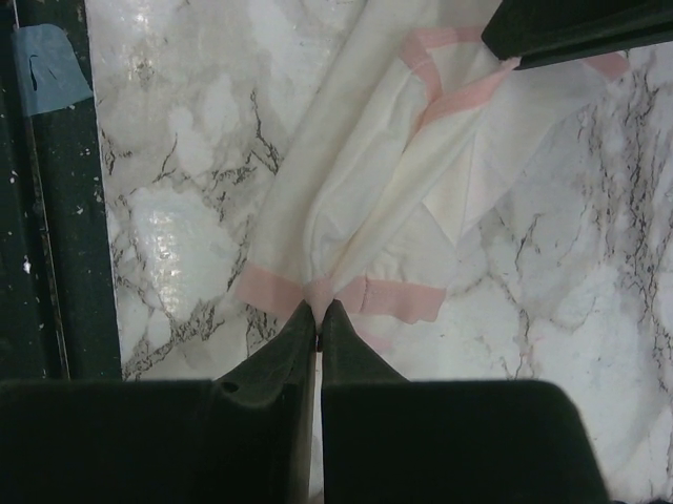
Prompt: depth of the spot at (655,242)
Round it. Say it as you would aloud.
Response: twenty-two centimetres

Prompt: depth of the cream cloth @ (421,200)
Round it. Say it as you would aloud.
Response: fourteen centimetres

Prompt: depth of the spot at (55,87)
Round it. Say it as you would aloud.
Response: sixteen centimetres

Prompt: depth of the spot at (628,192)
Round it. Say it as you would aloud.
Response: twenty-one centimetres

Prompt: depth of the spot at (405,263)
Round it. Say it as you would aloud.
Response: fifteen centimetres

